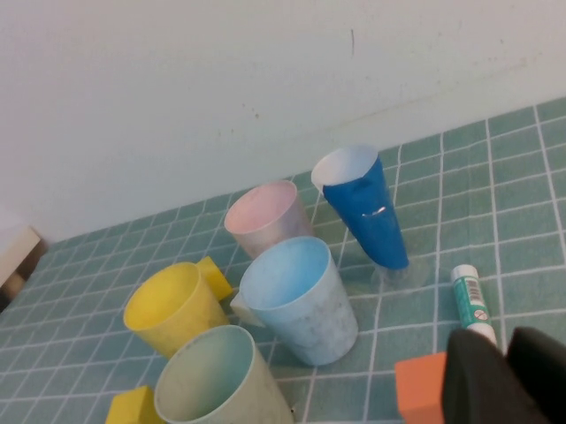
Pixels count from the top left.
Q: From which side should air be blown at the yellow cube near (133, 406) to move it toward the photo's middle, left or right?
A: left
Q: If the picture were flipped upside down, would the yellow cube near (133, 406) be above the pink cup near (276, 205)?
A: yes
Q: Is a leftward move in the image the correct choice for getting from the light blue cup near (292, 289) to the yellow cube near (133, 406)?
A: yes
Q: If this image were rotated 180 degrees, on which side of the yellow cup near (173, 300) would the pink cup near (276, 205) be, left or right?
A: left
